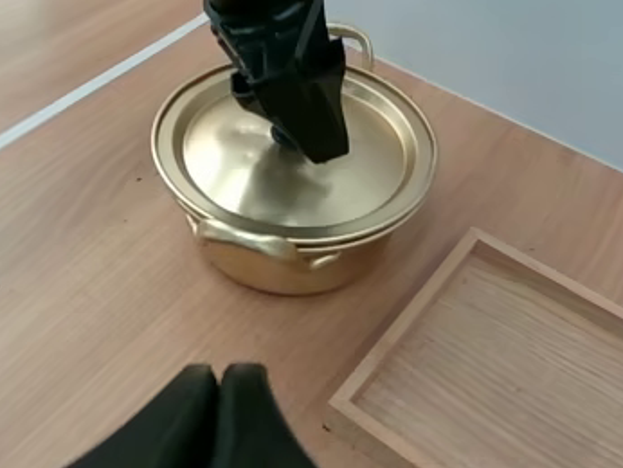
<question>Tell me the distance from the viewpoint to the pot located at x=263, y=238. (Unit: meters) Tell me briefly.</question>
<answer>Roughly 0.341 m from the viewpoint.</answer>
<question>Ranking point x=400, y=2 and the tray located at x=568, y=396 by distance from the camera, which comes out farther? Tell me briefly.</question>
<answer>Point x=400, y=2, by depth.</answer>
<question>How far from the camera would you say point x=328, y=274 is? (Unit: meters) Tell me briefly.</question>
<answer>Approximately 0.408 m.</answer>
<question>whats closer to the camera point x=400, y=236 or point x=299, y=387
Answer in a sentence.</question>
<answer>Point x=299, y=387 sits closer.</answer>
